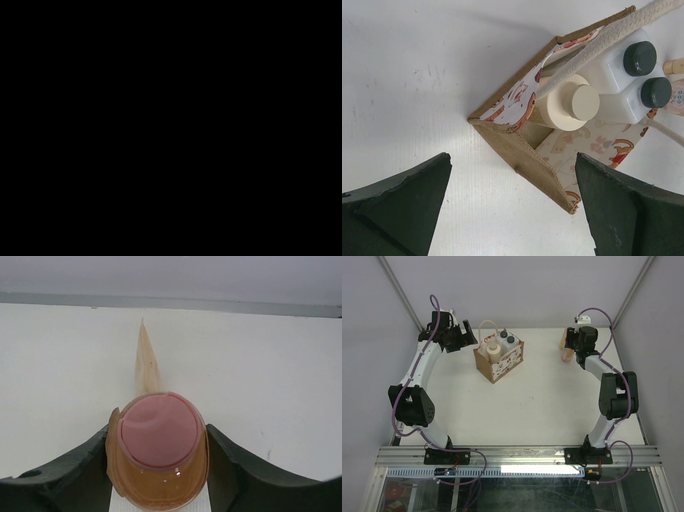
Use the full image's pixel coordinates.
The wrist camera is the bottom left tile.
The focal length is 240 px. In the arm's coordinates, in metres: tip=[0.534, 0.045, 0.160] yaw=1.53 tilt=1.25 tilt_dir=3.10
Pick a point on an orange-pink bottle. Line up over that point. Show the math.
Orange-pink bottle: pixel (161, 461)
Spot straight below the gripper: (161, 429)
Gap right in the image ≈ 0.001 m
Gap up in the image ≈ -0.025 m
Image right, in the arm's axes = (cos(yaw), sin(yaw)) = (cos(1.53), sin(1.53)) = (0.041, 0.999)
Image up, in the arm's axes = (-sin(yaw), cos(yaw)) = (-0.999, 0.041)
Move = gap right × image right + gap up × image up = 0.001 × (0.041, 0.999) + (-0.025) × (-0.999, 0.041) = (0.025, 0.000) m
Goal = tip + move = (0.534, 0.045) + (0.025, 0.000) = (0.559, 0.045) m
Distance to move = √(0.025² + 0.000²) = 0.025 m
Already lined up (within 0.02 m)? 0.025 ≥ 0.02, so no
